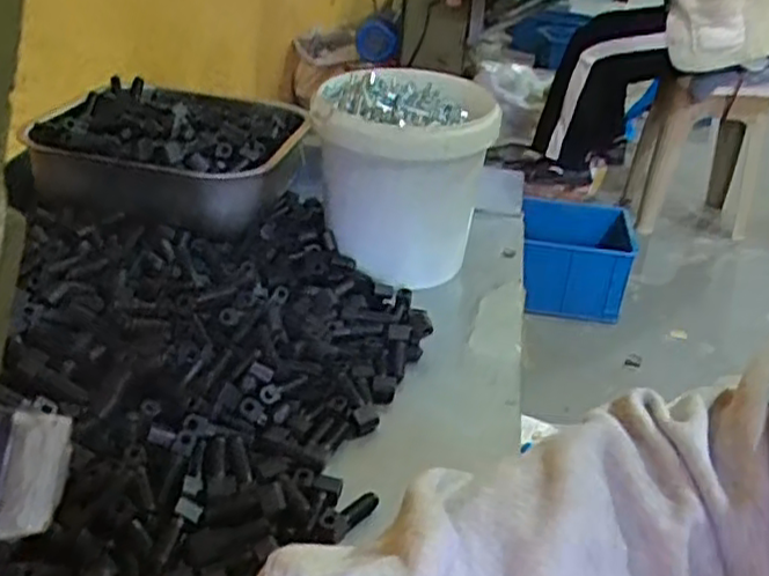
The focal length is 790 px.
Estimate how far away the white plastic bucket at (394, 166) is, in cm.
55.3
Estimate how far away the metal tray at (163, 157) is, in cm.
58.5
